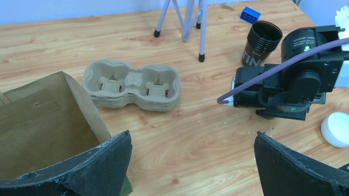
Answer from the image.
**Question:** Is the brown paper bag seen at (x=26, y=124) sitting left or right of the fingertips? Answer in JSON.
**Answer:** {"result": "left"}

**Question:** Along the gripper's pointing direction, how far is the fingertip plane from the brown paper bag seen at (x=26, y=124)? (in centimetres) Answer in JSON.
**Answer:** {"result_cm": 7.0}

